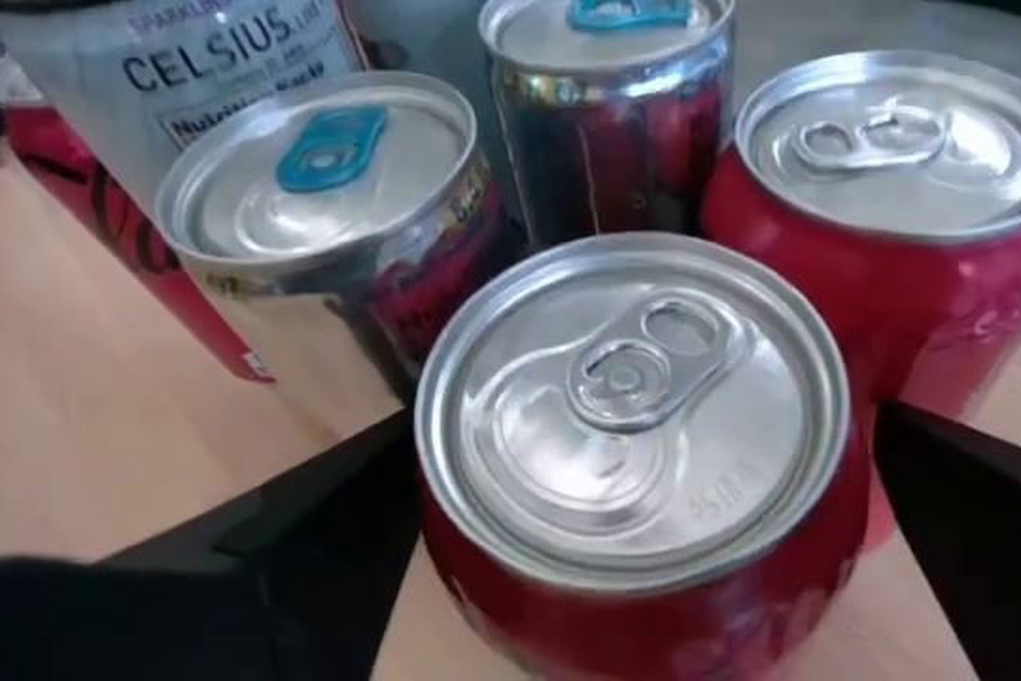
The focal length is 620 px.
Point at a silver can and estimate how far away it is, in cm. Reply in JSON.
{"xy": [333, 224], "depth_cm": 9.0}
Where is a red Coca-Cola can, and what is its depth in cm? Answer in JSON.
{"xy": [895, 176], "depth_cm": 9.4}
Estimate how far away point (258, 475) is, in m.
0.272
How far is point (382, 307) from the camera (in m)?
0.094
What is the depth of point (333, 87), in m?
0.113
